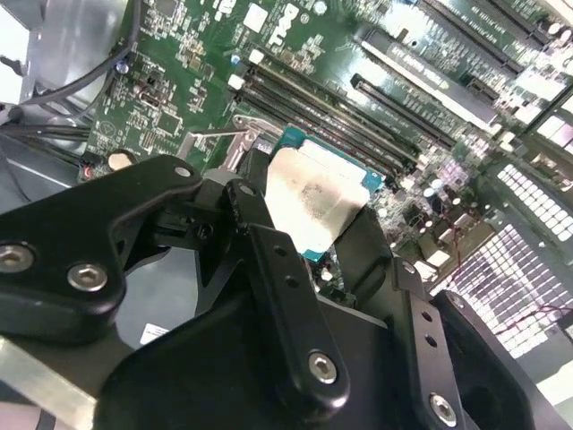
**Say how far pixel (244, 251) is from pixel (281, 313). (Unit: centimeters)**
2.4 cm

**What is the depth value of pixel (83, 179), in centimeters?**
29.7 cm

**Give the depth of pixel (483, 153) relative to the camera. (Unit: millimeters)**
278 mm

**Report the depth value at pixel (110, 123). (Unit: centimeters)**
27.0 cm

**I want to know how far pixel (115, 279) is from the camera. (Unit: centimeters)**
6.3 cm

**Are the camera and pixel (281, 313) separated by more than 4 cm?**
Yes

